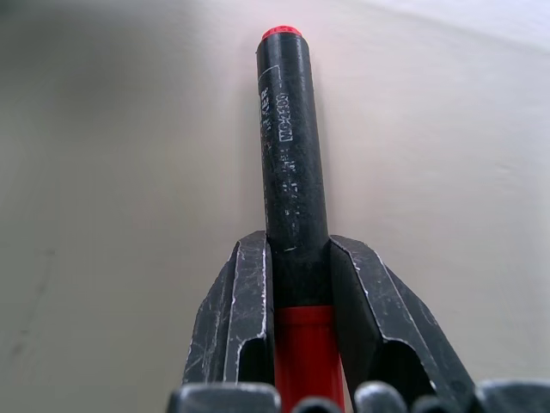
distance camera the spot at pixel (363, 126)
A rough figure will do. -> ~12 centimeters.
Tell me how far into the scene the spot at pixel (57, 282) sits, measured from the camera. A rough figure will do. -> ~10 centimeters.
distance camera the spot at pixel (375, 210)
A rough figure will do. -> ~11 centimeters.
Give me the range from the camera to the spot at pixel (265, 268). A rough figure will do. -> ~7 centimeters.
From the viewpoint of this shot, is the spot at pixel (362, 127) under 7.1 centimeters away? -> No.
